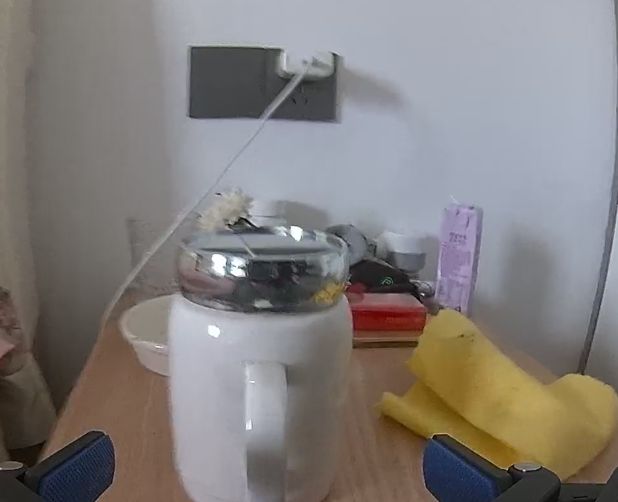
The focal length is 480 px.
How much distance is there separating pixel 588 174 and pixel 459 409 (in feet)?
1.738

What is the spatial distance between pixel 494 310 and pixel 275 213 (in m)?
0.357

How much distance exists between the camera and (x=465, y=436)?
276mm

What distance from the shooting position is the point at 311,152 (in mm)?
571

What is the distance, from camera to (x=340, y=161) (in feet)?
1.904

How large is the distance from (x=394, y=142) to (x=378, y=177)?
4.9cm

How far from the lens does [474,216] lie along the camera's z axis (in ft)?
1.572

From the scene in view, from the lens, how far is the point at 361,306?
1.430 ft

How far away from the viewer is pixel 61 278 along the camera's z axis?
0.537m

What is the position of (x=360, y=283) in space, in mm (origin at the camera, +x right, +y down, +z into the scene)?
(55, 34, 520)

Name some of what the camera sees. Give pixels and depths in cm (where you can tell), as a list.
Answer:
- white mug (260, 381): 17.0 cm
- white dish (146, 336)
- yellow cloth (500, 400): 27.4 cm
- charger cable (273, 107)

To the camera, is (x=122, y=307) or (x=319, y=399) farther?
(x=122, y=307)

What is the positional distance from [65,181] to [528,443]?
53.0cm

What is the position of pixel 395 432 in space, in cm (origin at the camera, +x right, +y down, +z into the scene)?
(5.7, 11.3, 28.7)

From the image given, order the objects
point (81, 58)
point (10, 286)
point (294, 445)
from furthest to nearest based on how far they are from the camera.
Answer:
point (81, 58), point (10, 286), point (294, 445)

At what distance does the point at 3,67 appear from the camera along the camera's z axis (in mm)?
393

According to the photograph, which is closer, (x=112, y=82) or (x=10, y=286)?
(x=10, y=286)

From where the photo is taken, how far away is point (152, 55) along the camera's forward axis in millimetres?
507
